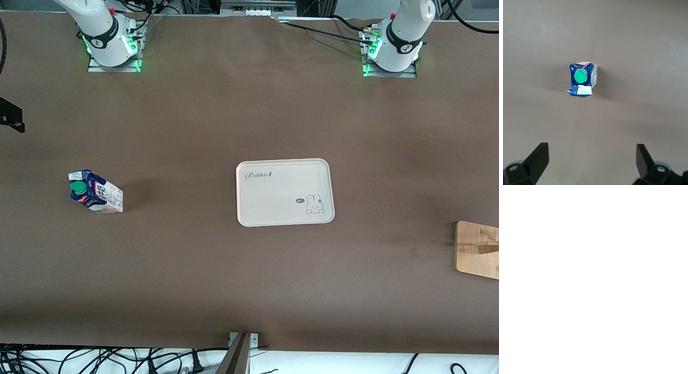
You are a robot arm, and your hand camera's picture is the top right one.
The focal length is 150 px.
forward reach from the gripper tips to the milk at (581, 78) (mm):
199
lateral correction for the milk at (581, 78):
left
